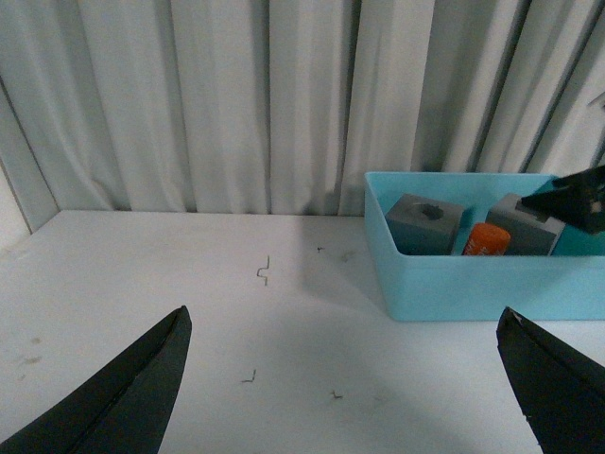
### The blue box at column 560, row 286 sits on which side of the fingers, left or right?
Right

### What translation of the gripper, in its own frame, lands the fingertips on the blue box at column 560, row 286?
Right by 28.2 cm, down by 19.4 cm and forward by 25.7 cm

